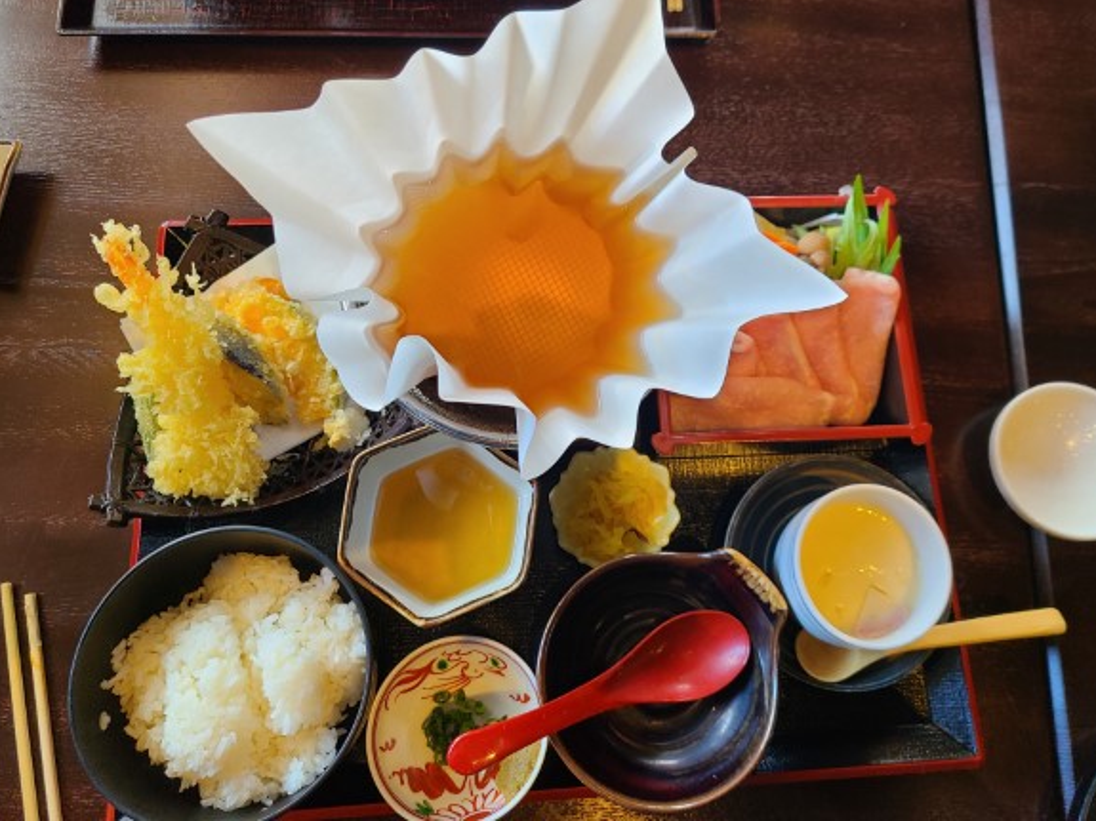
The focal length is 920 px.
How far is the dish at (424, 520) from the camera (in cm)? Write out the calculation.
Edges: (339, 527), (534, 527)
Actual size ≈ 10.3 cm
Apparent size = 534 − 339 = 195 px
Distance from the camera = focal length × actual size / apparent size = 920 × 10.3 / 195 = 48.6 cm
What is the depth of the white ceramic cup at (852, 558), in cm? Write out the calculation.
Edges: (774, 568), (952, 568)
Actual size ≈ 9.1 cm
Apparent size = 952 − 774 = 178 px
Distance from the camera = focal length × actual size / apparent size = 920 × 9.1 / 178 = 47.0 cm
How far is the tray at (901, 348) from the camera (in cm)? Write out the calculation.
Edges: (656, 395), (924, 395)
Actual size ≈ 15.3 cm
Apparent size = 924 − 656 = 268 px
Distance from the camera = focal length × actual size / apparent size = 920 × 15.3 / 268 = 52.5 cm
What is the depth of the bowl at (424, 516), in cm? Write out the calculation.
Edges: (339, 528), (534, 528)
Actual size ≈ 10.3 cm
Apparent size = 534 − 339 = 195 px
Distance from the camera = focal length × actual size / apparent size = 920 × 10.3 / 195 = 48.6 cm
